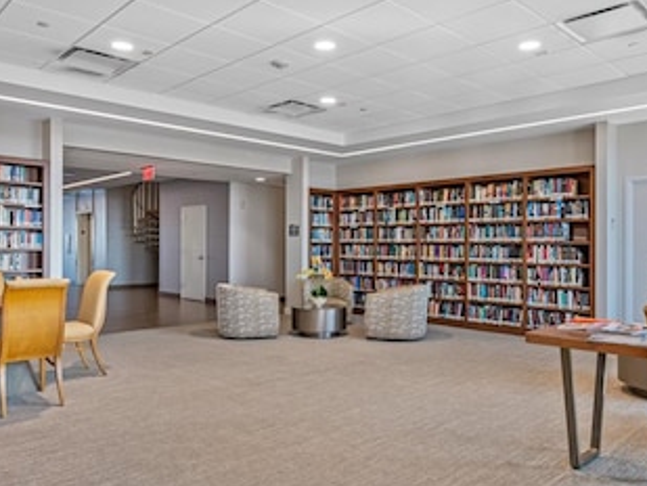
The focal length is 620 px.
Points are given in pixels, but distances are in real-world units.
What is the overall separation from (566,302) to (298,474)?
5.63 meters

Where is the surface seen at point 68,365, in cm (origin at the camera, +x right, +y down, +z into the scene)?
(-246, 118, 598)

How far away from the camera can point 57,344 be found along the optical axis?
451 cm

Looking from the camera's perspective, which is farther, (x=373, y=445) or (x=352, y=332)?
(x=352, y=332)

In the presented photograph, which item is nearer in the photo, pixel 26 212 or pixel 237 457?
pixel 237 457

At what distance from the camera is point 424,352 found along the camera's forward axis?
6659mm

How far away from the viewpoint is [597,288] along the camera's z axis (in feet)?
24.0

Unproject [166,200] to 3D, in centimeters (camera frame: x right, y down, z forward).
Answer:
(-348, -95, 1373)

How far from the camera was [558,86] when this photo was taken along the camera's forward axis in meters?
6.16

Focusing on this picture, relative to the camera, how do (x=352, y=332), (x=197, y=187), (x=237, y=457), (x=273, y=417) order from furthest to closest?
(x=197, y=187), (x=352, y=332), (x=273, y=417), (x=237, y=457)

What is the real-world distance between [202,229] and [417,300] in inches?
245

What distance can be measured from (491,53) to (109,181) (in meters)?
9.49

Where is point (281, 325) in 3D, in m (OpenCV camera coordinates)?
(-0.60, 1.19, 8.91)

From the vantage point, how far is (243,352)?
262 inches

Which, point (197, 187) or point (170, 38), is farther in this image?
point (197, 187)

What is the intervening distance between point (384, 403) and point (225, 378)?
1554mm

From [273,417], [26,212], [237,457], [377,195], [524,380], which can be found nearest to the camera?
[237,457]

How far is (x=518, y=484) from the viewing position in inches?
122

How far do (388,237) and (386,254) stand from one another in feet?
0.90

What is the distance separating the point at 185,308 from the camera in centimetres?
1077

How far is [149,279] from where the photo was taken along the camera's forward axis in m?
15.4

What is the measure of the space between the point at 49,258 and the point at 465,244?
5.43 m

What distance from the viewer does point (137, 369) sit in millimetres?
5799
